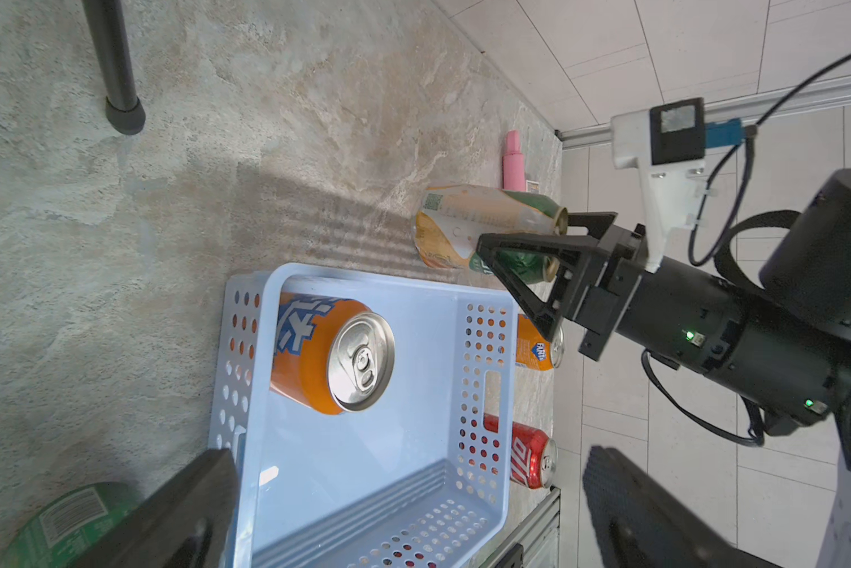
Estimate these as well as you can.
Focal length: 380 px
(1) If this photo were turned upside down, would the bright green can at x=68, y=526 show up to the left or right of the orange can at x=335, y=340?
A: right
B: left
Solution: A
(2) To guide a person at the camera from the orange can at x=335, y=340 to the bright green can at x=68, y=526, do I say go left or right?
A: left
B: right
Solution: A
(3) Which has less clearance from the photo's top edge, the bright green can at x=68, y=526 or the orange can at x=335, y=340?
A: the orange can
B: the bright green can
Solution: A
